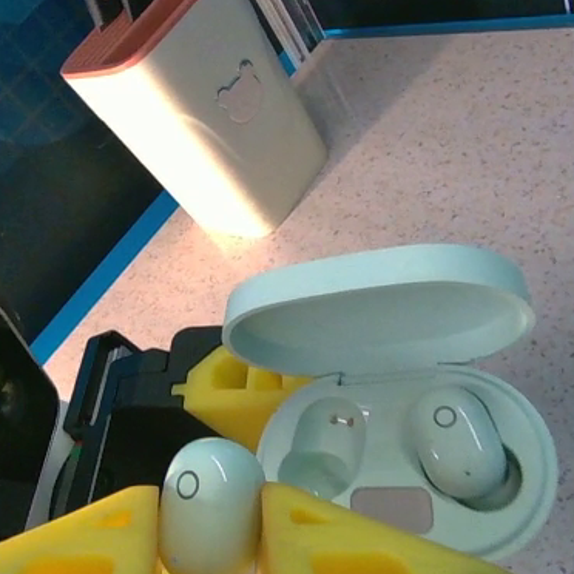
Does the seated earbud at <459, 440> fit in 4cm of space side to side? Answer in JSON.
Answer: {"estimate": true}
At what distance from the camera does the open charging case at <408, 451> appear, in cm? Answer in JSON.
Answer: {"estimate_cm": 12}
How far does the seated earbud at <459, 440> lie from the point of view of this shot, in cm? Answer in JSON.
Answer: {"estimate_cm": 11}
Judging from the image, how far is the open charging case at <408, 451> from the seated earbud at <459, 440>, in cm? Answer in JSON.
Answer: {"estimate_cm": 1}
